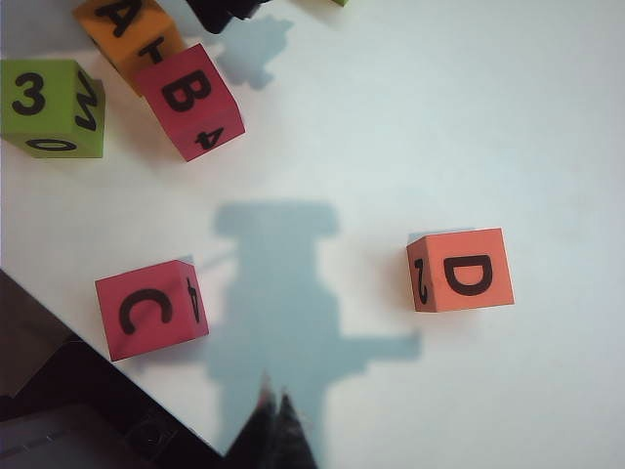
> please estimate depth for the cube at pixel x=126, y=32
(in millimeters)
That's 301 millimetres.
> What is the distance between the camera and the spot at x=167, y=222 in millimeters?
About 333 millimetres.
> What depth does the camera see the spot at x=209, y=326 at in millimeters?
About 323 millimetres from the camera.
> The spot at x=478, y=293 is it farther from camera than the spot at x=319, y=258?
no
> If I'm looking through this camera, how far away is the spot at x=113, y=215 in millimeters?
Approximately 332 millimetres.
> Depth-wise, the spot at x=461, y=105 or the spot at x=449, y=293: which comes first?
The spot at x=449, y=293, it seems.
